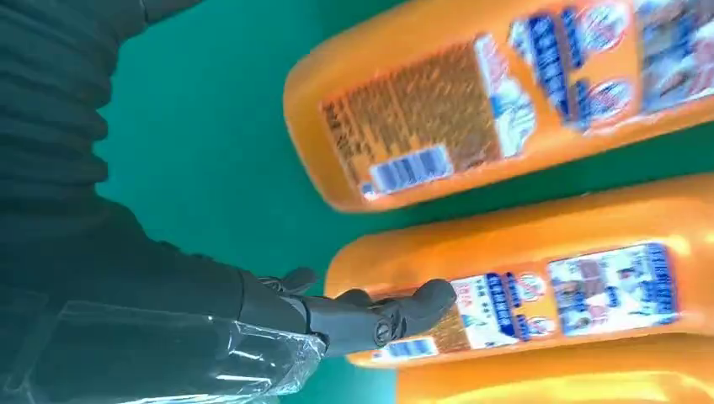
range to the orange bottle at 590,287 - 0.189 m
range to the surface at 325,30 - 0.194 m
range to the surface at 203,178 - 0.272 m
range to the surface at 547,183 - 0.216 m
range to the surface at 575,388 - 0.227 m
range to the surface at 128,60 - 0.232 m
